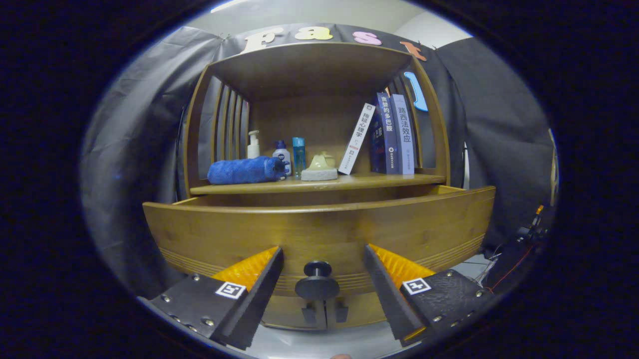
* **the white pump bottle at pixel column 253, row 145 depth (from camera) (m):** 0.52
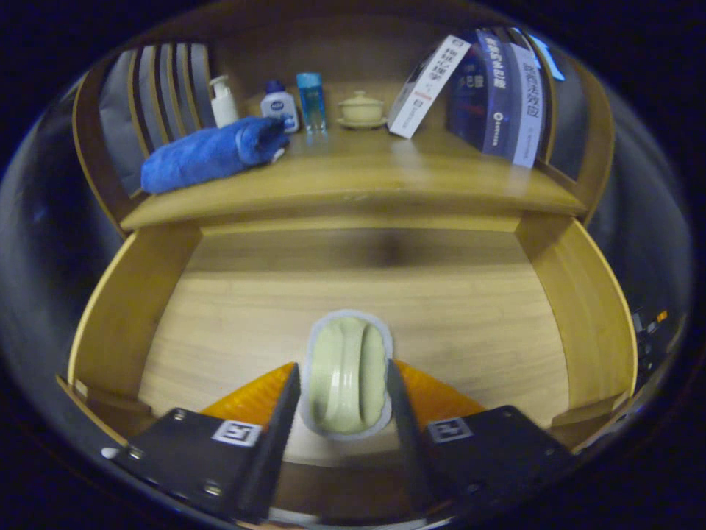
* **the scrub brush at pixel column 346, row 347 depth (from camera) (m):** 0.17
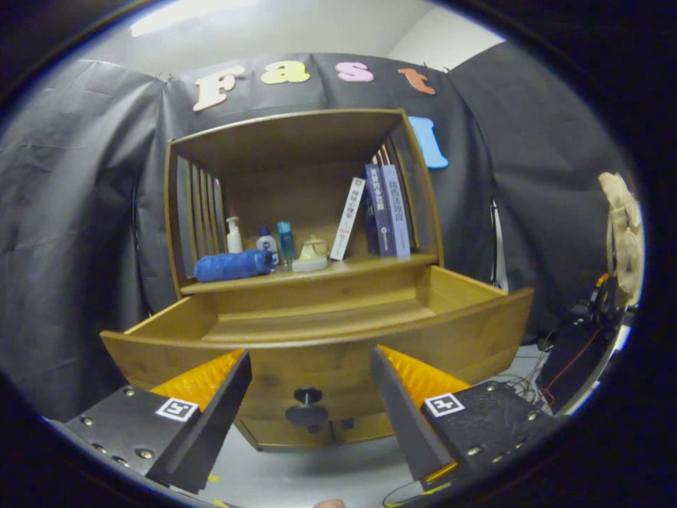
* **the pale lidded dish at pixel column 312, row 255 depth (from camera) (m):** 0.48
